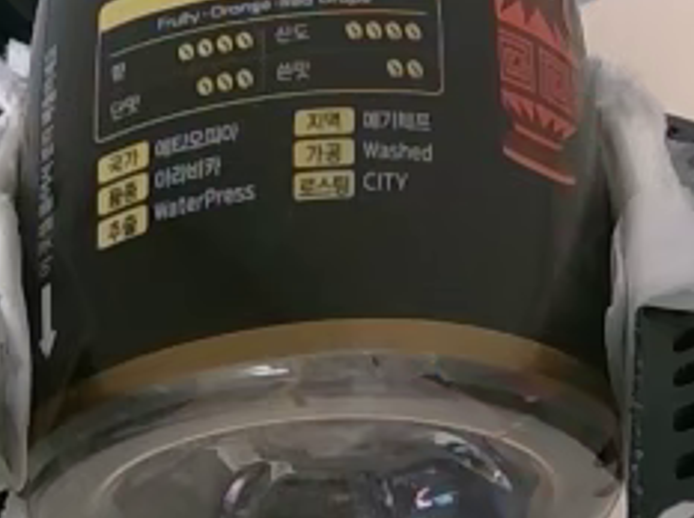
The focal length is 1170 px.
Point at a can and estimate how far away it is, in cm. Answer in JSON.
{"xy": [314, 206], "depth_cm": 9.2}
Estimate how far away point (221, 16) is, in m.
0.101
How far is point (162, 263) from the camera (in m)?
0.093
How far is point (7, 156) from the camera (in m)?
0.108
